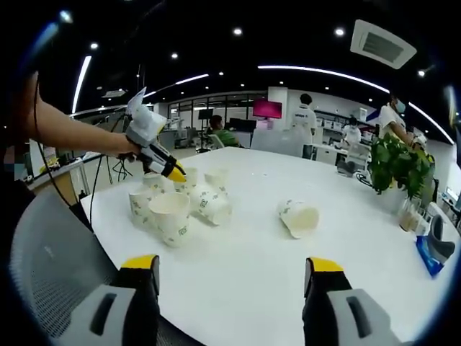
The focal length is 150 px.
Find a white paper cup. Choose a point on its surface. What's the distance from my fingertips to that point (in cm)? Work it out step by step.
Where the fingertips would meet: pixel (243, 247), depth ~ 12.8 cm
White paper cup: pixel (217, 176), depth ~ 37.4 cm
Forward = object depth - fingertip depth = 37.4 - 12.8 = 24.6 cm
Right of the fingertips ~ -4.5 cm
Down from the fingertips ~ -7.8 cm
Distance = sqrt(forward**2 + right**2 + down**2) = sqrt(24.6**2 + (-4.5)**2 + (-7.8)**2) = 26.2 cm
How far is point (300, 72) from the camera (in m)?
3.197
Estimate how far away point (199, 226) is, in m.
0.317
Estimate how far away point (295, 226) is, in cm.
27.8
